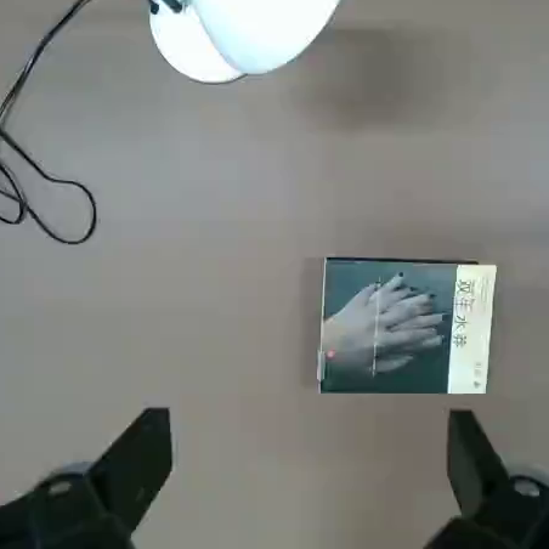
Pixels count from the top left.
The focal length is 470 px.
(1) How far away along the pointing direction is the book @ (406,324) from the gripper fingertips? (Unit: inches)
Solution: Around 16 in to go.
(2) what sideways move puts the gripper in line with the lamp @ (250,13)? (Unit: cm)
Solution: 4 cm to the left to line up with the lamp @ (250,13).
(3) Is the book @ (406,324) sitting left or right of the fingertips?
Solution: Hmm, right.
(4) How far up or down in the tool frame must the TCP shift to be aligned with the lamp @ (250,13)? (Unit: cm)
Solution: The up/down move of the end effector in its own frame that lines it up with the lamp @ (250,13) is 18 cm up.
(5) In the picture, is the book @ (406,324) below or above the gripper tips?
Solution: The book @ (406,324) appears above the gripper tips in the picture.
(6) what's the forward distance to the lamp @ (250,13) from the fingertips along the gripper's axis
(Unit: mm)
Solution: It's 141 mm.
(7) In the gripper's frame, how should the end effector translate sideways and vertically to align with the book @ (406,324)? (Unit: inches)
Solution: Aligning the claw with the book @ (406,324) in the tool frame takes 3 in to the right and 3 in down.
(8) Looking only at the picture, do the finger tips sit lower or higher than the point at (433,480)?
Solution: In the picture, the finger tips appear higher than the point at (433,480).
